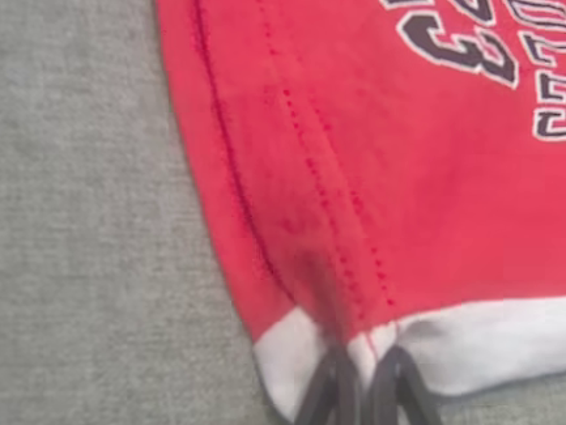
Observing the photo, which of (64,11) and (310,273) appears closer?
(310,273)

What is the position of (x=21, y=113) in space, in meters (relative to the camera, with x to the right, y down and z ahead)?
(-0.043, -0.016, 0.118)

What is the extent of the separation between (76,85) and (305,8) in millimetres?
50

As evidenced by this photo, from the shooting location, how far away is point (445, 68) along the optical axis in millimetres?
138

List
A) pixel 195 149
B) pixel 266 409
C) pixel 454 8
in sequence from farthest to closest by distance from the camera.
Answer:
1. pixel 454 8
2. pixel 195 149
3. pixel 266 409

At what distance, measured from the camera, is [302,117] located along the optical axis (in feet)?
0.410

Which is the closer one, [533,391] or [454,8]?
[533,391]

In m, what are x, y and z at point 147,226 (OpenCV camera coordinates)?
(-0.022, 0.003, 0.112)

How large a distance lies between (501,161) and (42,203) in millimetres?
88

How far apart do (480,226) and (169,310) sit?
2.43 inches

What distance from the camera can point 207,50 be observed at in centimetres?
13.3

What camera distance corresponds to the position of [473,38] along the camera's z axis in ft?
0.482

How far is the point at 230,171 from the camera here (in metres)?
0.122

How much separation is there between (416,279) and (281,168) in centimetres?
3.1

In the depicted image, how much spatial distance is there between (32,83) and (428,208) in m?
0.073

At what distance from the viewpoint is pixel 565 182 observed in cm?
13.9

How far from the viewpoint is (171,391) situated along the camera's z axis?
10.0cm

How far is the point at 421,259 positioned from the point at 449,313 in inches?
0.44

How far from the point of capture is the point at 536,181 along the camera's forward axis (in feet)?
0.445

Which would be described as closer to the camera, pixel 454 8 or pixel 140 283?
pixel 140 283

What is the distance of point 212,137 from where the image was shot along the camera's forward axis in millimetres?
124

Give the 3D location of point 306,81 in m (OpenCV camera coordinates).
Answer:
(0.005, -0.025, 0.131)

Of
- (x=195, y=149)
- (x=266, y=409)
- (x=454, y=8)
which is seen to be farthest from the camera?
(x=454, y=8)
